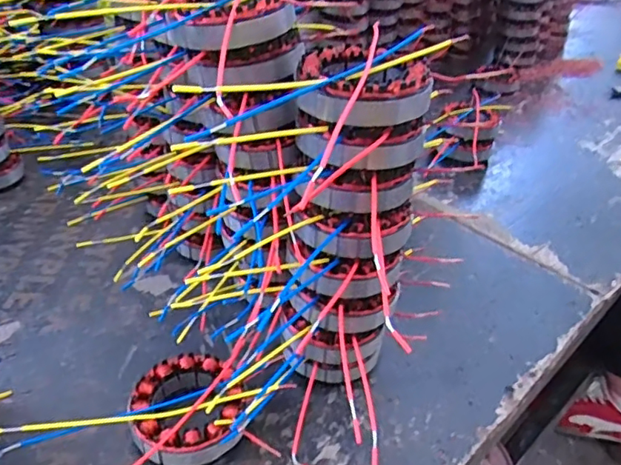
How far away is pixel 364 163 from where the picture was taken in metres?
0.354

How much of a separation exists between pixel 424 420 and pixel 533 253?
27.4cm

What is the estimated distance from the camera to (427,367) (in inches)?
19.30

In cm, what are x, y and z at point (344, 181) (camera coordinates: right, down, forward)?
(2.3, -3.5, 37.3)

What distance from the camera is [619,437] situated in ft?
3.278

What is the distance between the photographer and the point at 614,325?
0.952m

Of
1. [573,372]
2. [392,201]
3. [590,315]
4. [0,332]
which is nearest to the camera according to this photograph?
[392,201]

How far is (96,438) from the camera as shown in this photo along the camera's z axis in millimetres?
413

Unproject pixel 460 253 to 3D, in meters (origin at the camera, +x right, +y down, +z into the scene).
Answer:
(0.170, 0.024, 0.625)

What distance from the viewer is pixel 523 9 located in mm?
1085

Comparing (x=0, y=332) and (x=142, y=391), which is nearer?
(x=142, y=391)

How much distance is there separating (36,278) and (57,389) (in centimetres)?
15.4

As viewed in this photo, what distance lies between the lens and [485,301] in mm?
563

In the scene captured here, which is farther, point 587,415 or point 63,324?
point 587,415

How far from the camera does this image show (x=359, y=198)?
14.43 inches

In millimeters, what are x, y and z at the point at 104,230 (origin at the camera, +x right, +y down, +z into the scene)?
(-234, -2, 628)

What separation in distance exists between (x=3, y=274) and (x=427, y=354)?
0.427 metres

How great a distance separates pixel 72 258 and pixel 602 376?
0.909 m

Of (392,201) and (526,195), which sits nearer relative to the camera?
(392,201)

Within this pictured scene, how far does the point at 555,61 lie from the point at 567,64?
25 millimetres

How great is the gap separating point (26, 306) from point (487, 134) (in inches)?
24.24

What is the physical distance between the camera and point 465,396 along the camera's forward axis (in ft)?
1.529

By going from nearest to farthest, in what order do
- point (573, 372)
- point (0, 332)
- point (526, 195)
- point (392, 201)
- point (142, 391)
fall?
point (392, 201), point (142, 391), point (0, 332), point (526, 195), point (573, 372)
